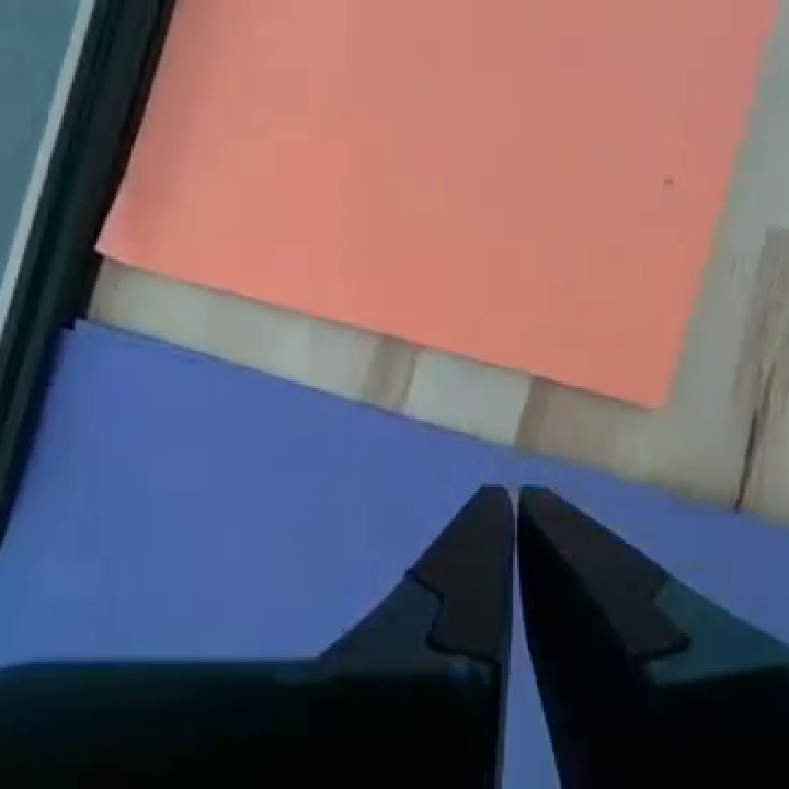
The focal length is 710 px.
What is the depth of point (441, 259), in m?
0.269
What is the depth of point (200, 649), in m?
0.277
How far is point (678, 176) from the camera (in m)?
0.255
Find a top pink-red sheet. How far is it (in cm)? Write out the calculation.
Position in the image: (432, 172)
Endpoints: (165, 55), (723, 207)
Size in pixels = sqrt((723 - 165)^2 + (207 - 55)^2) = 578 px
Real size: about 23.0 cm
Distance = focal length * real size / size in pixels = 710 * 23.0 / 578 = 28.3 cm
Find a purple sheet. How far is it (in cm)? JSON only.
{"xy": [237, 500], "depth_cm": 27.6}
